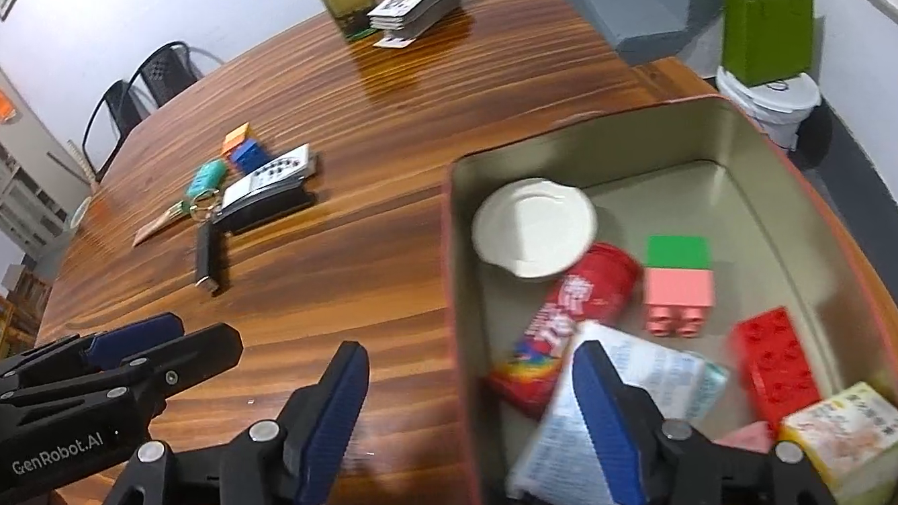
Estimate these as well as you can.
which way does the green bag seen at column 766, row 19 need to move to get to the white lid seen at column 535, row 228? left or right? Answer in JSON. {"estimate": "left"}
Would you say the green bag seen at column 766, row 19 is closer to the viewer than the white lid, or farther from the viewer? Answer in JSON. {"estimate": "farther"}
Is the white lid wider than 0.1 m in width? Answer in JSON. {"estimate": false}
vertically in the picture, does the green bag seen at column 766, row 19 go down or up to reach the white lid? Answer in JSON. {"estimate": "down"}
